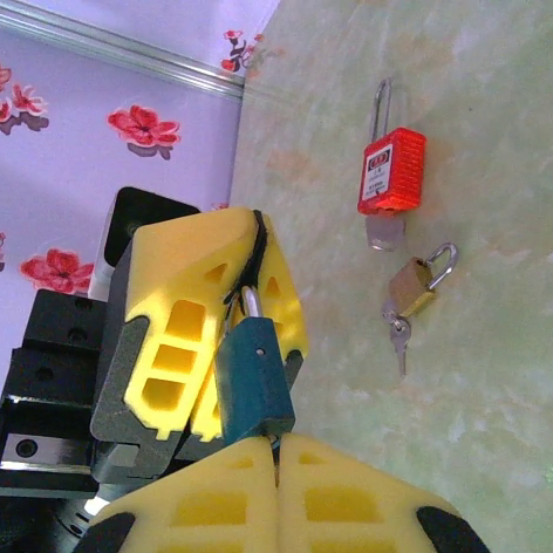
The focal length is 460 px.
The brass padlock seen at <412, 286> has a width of 2.0 cm.
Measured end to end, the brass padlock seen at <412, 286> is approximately 4.7 cm.
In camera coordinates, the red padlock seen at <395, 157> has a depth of 26.9 cm.
